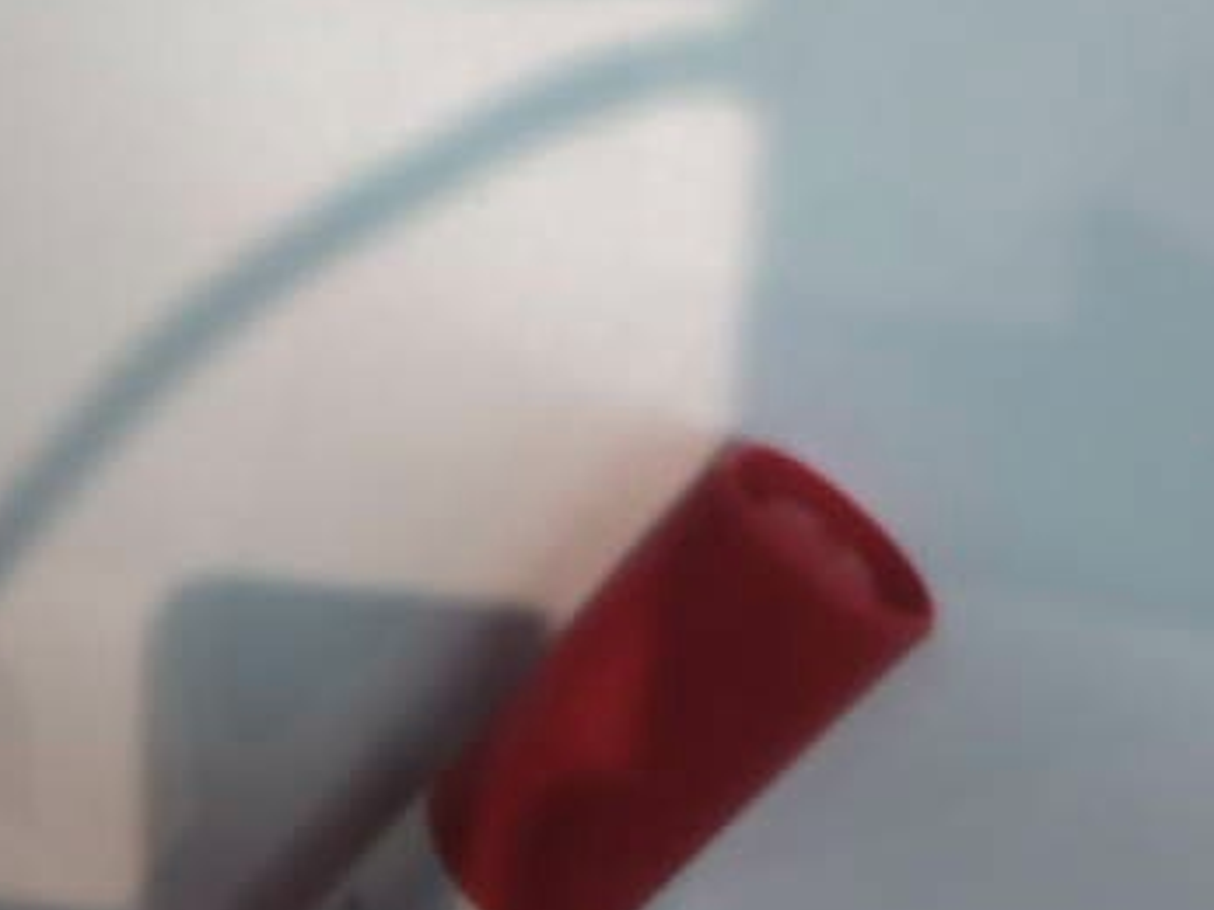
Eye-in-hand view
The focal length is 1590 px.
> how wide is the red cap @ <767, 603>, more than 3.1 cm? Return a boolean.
false
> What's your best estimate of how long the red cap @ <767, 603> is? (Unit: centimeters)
about 3.3 cm
